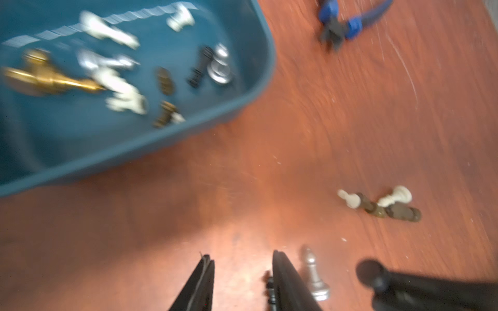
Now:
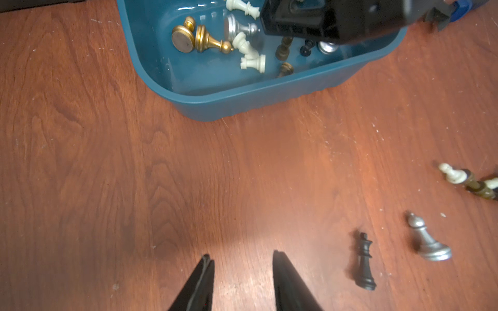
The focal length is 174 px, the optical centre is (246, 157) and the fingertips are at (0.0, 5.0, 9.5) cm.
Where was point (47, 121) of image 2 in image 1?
out of view
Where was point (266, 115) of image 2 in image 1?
[151, 162]
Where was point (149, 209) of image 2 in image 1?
out of view
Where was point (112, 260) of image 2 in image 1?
out of view
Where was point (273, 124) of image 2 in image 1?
[160, 170]
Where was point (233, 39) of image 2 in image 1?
[98, 77]
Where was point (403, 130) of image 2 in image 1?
[304, 158]
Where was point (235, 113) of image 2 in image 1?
[110, 167]
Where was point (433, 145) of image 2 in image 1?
[334, 169]
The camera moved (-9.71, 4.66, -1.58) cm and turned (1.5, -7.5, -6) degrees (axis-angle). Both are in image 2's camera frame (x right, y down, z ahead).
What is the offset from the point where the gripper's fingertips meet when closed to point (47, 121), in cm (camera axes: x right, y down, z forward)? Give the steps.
Same point in image 1: out of view, so can't triangulate
Estimated depth ≈ 18.5 cm
Right of the camera ≈ -21.2 cm
Down from the camera ≈ -3.6 cm
From the fingertips = (right, down, depth) − fingertips = (-21.2, -3.6, 18.5) − (0.0, 5.0, 9.5) = (-21.2, -8.6, 9.0) cm
Would closing now pinch that exact spot? no
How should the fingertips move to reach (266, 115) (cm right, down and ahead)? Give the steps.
Same point in image 1: (151, 162)
Lens distortion: small
Corrected for the turn = (151, 162) rotated by (-1.5, 7.5, 6) degrees = (178, 158)
Disparity in x = 178 − 266 = -88 px
Pixels from centre = 178 − 246 = -68 px
Depth = (focal length × move right − pixels from centre × move ahead) ÷ disparity = (174 × (-9.71) − (-68) × (-1.58)) ÷ (-88) = (-1689.54 − 107.44) ÷ (-88) = -1796.98 ÷ (-88) = 20.4 cm
Right of the camera ≈ 2.4 cm
Down from the camera ≈ -4.6 cm
From the fingertips = (right, down, depth) − fingertips = (2.4, -4.6, 20.4) − (0.0, 5.0, 9.5) = (2.4, -9.6, 10.9) cm
Would closing now pinch that exact spot? no
